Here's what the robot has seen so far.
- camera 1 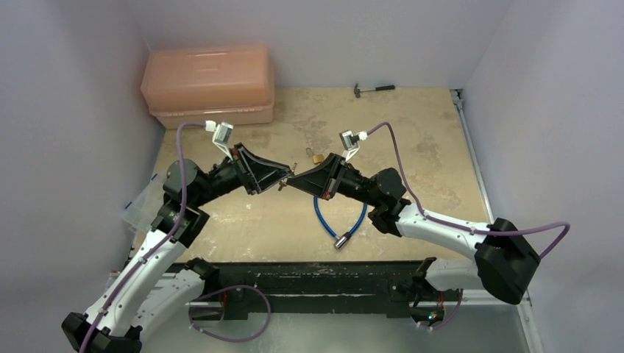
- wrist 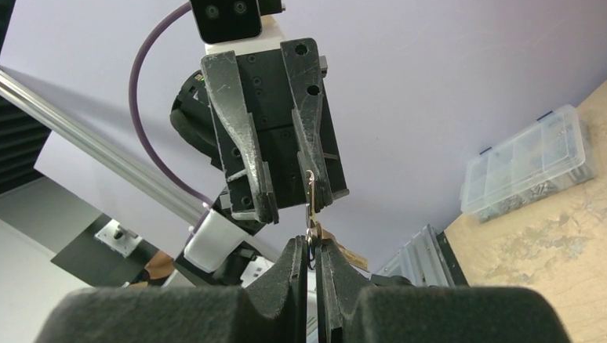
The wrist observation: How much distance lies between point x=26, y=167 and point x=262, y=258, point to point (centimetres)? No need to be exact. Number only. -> 375
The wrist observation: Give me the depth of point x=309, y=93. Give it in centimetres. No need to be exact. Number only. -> 20
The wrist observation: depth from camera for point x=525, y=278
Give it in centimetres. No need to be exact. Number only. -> 44
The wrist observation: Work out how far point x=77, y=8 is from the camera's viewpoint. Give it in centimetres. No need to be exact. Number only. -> 65
